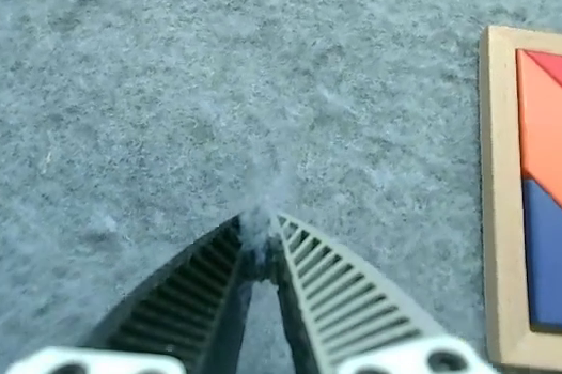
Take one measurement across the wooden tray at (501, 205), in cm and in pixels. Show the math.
Physical size ≈ 11.7 cm
Edge pixels: (558, 34), (558, 370)
Size in the image = 370 - 34 = 336 px
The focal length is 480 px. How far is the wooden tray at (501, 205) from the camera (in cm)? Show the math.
Distance from the camera = focal length * physical size / size in the image = 480 * 11.7 / 336 = 16.7 cm
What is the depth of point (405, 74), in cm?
18.1
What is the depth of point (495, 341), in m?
0.15
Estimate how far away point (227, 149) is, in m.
0.17
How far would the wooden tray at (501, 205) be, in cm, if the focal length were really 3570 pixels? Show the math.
Distance from the camera = focal length * physical size / size in the image = 3570 * 11.7 / 336 = 124.3 cm
